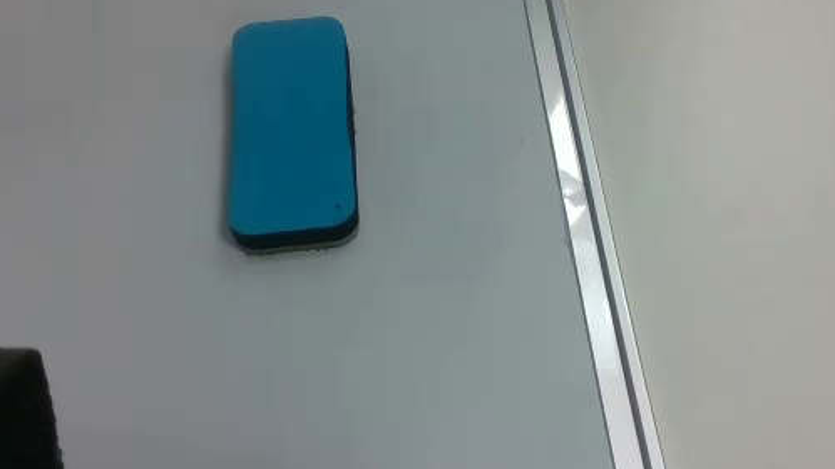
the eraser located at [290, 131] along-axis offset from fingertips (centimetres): 30.4
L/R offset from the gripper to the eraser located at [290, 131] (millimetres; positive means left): 63
